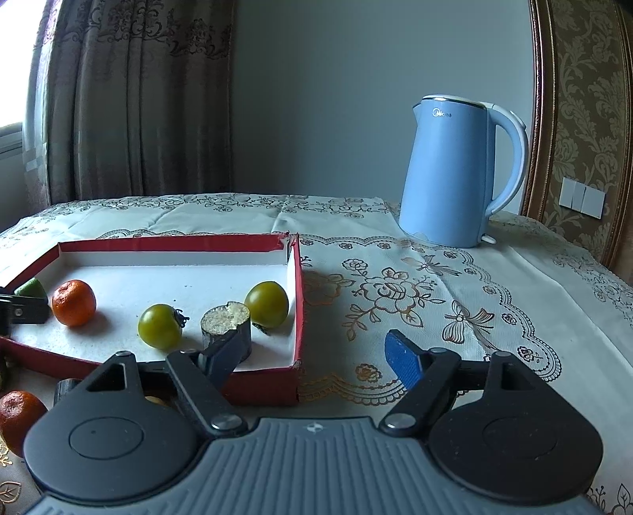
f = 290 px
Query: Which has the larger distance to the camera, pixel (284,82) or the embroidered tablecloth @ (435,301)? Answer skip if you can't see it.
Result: pixel (284,82)
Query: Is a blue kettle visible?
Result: yes
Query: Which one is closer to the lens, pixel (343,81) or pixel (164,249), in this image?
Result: pixel (164,249)
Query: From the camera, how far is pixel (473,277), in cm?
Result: 33.0 cm
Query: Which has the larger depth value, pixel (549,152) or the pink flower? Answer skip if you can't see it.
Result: skip
